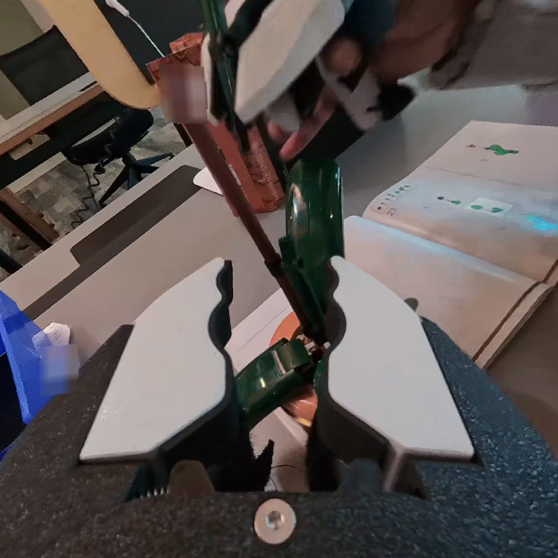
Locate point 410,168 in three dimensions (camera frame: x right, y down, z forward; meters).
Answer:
(0.148, -0.125, 0.390)

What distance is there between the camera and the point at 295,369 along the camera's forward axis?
16.9 centimetres

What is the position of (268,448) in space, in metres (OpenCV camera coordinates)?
(-0.007, 0.113, 0.226)

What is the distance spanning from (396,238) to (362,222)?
4.3 centimetres

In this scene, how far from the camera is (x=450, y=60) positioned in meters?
0.20

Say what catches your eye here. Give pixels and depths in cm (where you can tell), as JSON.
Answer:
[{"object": "open instruction booklet", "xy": [485, 230], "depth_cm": 28.8}, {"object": "reddish lego box", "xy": [252, 159]}, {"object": "orange pot", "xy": [287, 331]}, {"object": "thin brown stem", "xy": [256, 230], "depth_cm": 13.3}]

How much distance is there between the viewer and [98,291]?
17.84 inches

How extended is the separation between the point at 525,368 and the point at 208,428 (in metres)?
0.22

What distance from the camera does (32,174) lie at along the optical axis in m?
3.98

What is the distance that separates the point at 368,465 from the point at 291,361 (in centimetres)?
11.3

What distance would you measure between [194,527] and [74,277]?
538 millimetres

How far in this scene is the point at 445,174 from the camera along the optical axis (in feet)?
1.18

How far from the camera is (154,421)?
0.07m

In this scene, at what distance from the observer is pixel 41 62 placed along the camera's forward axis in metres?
2.07

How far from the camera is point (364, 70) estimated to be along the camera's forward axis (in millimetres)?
182
